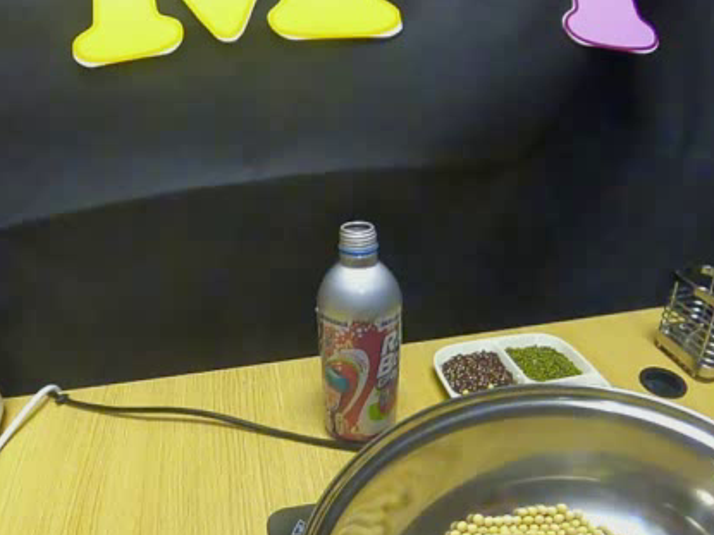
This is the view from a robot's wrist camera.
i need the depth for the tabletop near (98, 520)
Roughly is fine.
13 inches
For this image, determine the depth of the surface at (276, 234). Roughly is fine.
22 inches
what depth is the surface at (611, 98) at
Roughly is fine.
24 inches
